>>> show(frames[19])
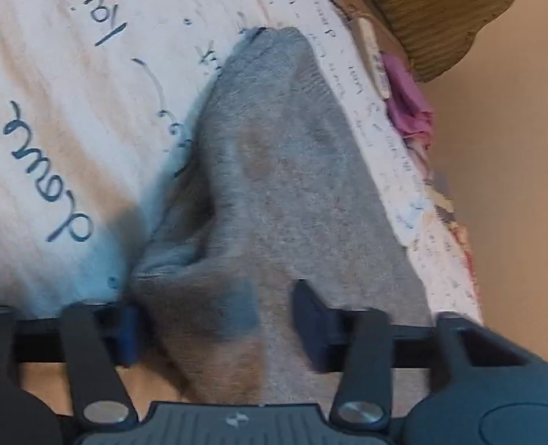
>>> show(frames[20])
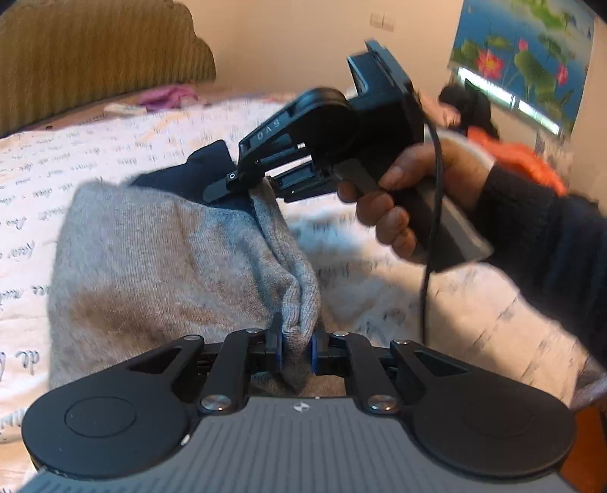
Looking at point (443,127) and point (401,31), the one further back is point (401,31).
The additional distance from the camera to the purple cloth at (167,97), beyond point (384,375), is 0.72 m.
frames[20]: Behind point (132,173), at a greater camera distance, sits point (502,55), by 0.97 m.
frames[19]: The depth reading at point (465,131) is 2.00 m.
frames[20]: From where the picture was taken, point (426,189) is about 0.17 m away.
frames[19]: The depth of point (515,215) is 1.90 m.
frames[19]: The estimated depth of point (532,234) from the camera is 1.86 m.
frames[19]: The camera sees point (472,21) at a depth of 1.50 m.
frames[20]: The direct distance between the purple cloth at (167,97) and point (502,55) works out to 2.22 m.
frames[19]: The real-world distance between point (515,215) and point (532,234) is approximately 0.13 m.
